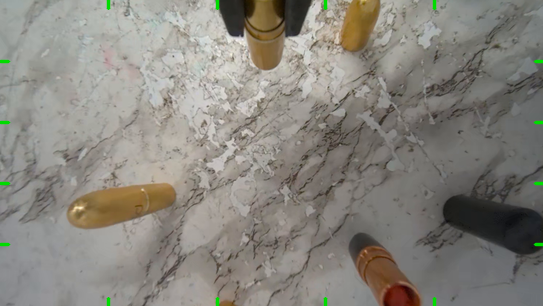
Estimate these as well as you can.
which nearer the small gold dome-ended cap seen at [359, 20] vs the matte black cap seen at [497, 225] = the matte black cap
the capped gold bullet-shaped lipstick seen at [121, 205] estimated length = 3 inches
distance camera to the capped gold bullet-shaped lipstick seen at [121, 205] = 5 inches
